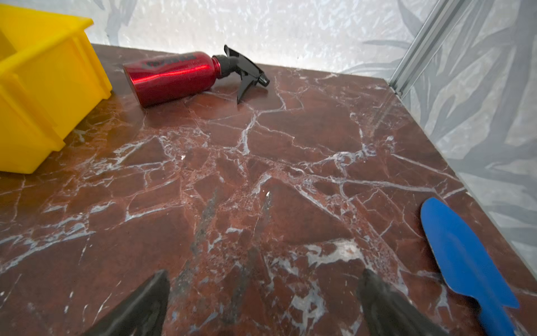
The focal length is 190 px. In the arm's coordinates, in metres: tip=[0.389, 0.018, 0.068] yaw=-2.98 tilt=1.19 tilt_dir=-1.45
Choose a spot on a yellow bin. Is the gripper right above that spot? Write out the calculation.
Yellow bin: at (54, 83)
Where the gripper would land: (251, 299)
Gap right in the image ~ -0.200 m
Gap up in the image ~ 0.159 m
Image right, in the arm's axes = (cos(yaw), sin(yaw)) = (cos(-2.98), sin(-2.98)) = (-0.987, -0.161)
Image up, in the arm's axes = (-sin(yaw), cos(yaw)) = (0.161, -0.987)
Move = gap right * image right + gap up * image up = -0.200 * (-0.987, -0.161) + 0.159 * (0.161, -0.987) = (0.223, -0.125) m
Target = tip + move = (0.389, 0.018) + (0.223, -0.125) = (0.612, -0.107) m
Distance to move = sqrt(0.223**2 + (-0.125)**2) = 0.256 m
Lined up (within 0.02 m)? 0.256 >= 0.02, so no
